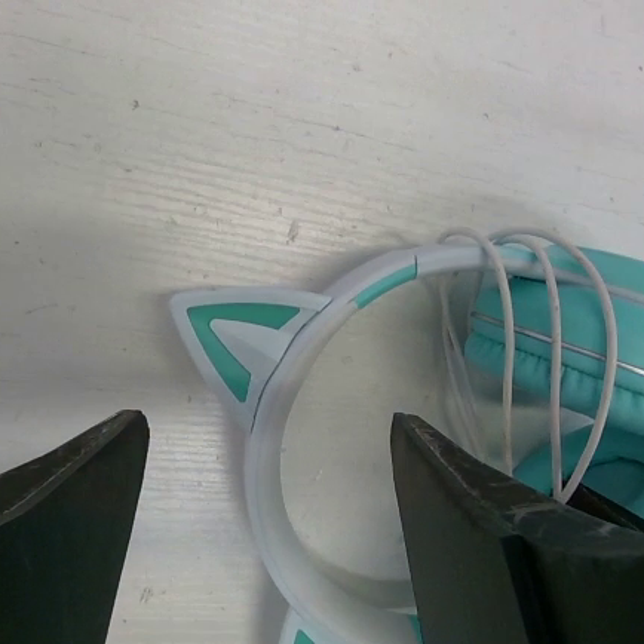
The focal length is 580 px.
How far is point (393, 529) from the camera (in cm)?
25.3
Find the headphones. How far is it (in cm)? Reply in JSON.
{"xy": [610, 334], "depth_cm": 17.8}
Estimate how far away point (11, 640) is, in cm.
8.1
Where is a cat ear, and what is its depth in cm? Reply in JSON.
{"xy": [236, 330], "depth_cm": 19.5}
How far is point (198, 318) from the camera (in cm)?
19.4
